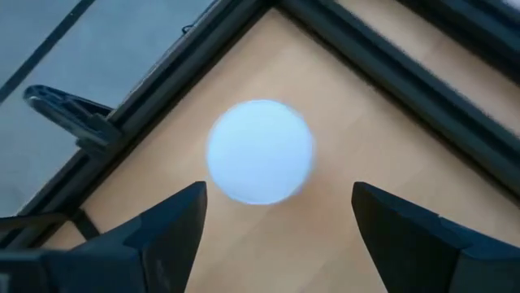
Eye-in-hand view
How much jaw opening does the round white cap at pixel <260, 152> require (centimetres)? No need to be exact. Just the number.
5
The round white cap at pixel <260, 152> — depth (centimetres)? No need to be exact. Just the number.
11
